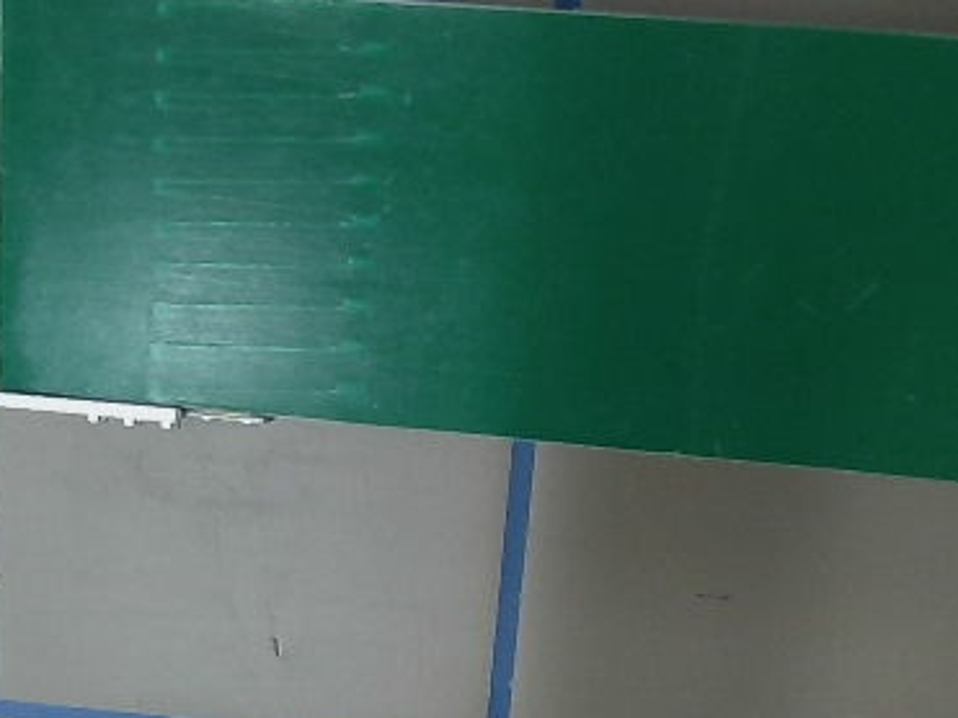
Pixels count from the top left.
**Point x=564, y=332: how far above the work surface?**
Relative to the work surface, the height of point x=564, y=332 is 7.1 cm.

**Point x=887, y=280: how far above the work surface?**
Relative to the work surface, the height of point x=887, y=280 is 6.8 cm.

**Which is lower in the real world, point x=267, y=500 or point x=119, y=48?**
The one that's lower is point x=267, y=500.

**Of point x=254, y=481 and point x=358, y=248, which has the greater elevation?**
The one that's higher is point x=358, y=248.

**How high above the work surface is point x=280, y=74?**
Measured up from the work surface, point x=280, y=74 is at 7.0 cm.

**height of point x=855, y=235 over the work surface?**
Relative to the work surface, the height of point x=855, y=235 is 6.8 cm.

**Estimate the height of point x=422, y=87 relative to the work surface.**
Relative to the work surface, the height of point x=422, y=87 is 7.0 cm.

